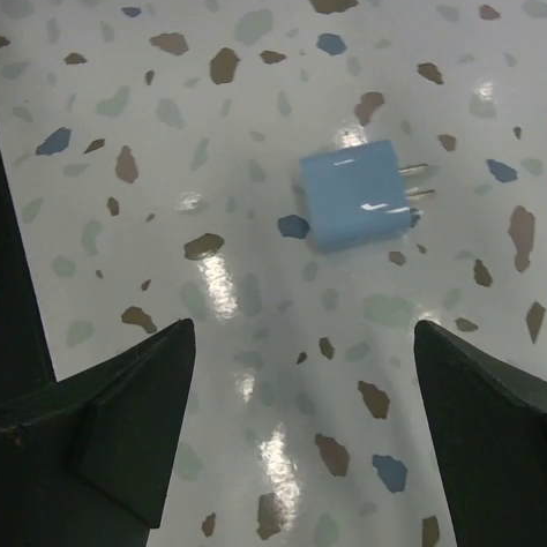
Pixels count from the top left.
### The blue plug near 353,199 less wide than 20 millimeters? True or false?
False

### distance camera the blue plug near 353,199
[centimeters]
19

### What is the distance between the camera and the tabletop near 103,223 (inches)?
9

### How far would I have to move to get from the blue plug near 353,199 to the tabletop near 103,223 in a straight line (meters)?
0.13

